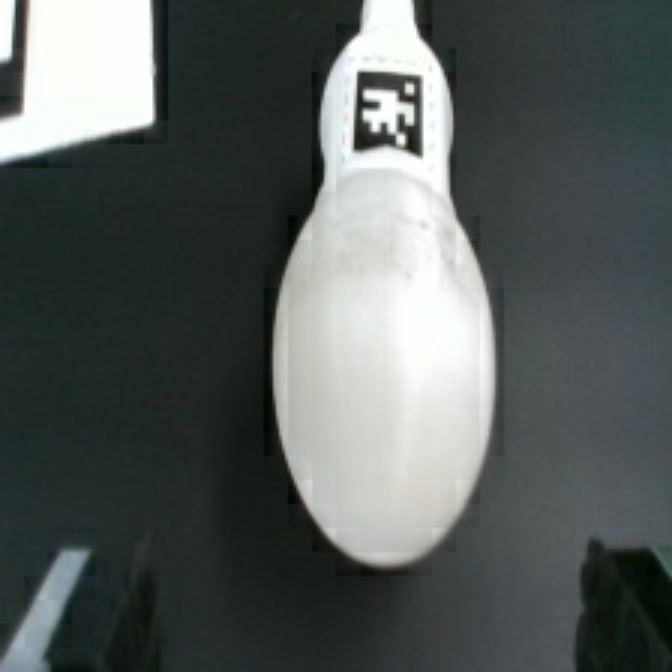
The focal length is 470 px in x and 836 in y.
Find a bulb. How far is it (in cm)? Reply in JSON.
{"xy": [382, 352], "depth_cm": 10.5}
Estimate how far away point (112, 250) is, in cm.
17.1
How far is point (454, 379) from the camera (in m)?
0.108
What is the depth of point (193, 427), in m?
0.155
